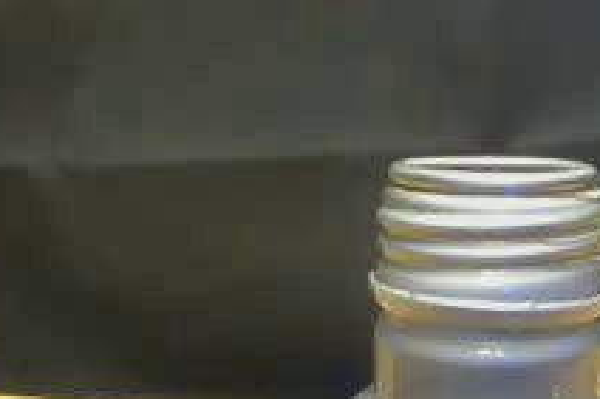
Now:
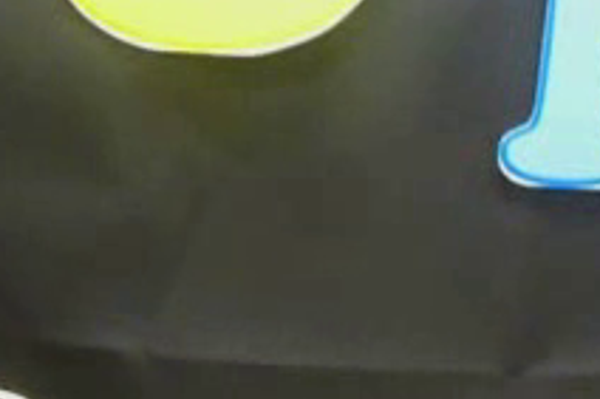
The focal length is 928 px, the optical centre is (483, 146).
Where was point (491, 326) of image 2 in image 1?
[460, 91]
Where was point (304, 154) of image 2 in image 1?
out of view
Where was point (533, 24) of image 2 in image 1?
out of view
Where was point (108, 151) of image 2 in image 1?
out of view
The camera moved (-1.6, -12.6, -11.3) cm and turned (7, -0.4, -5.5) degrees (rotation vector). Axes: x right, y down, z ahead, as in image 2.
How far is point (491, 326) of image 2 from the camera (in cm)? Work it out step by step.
Match in image 1: (460, 91)
Lens distortion: too large to triangulate
Depth ≈ 68.9 cm
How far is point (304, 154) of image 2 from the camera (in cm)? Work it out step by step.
Match in image 1: out of view, so can't triangulate
Depth ≈ 68.2 cm
